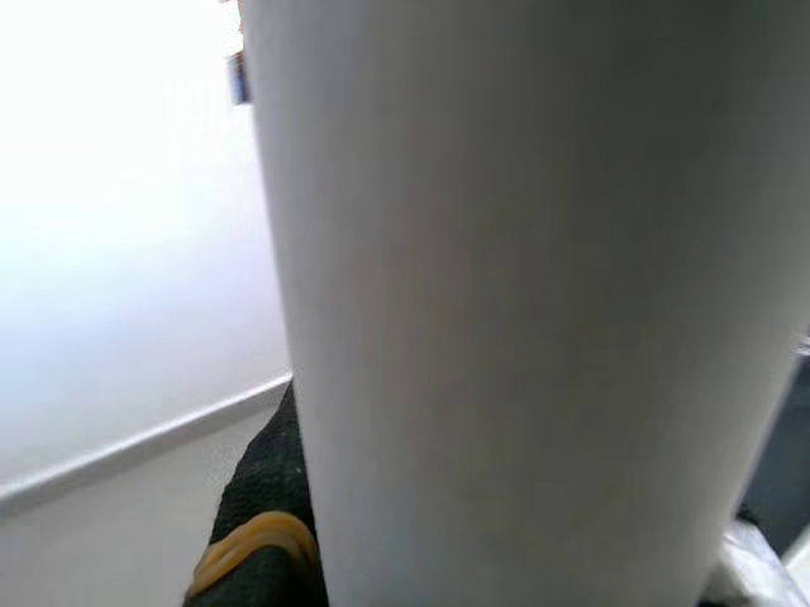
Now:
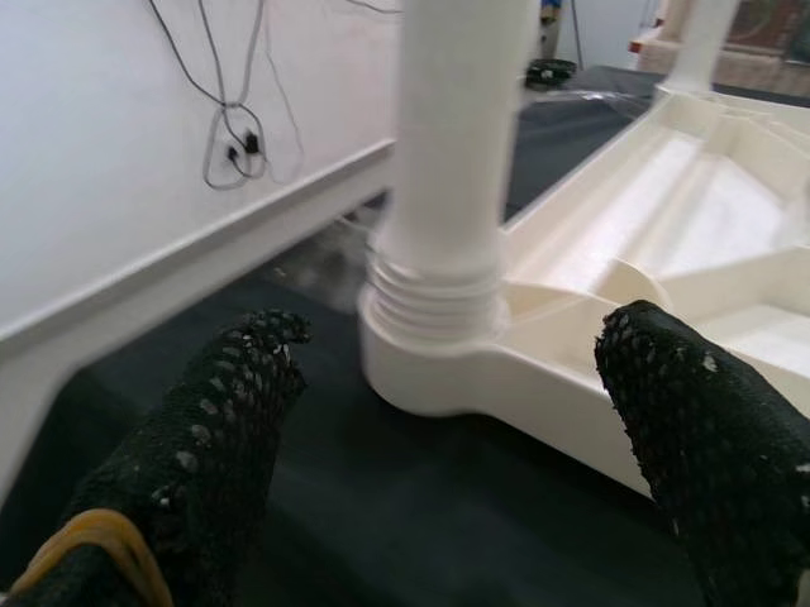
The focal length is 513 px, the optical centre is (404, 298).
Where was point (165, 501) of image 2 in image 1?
on the gripper
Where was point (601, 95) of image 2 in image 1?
out of view
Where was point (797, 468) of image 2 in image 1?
on the gripper
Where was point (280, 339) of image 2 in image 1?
on the gripper
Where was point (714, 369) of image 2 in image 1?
on the gripper
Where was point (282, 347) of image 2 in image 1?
on the gripper
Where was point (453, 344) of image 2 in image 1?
out of view
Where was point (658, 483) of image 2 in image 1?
on the gripper
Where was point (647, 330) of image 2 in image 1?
on the gripper
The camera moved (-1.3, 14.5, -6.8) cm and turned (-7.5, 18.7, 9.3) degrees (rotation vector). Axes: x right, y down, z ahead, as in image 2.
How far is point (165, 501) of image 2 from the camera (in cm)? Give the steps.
Same point in image 1: it moves with the camera, so can't triangulate
Depth by eye ~ 5.7 cm
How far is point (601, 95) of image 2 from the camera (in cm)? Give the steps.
Same point in image 1: out of view, so can't triangulate
Depth by eye ~ 60.3 cm
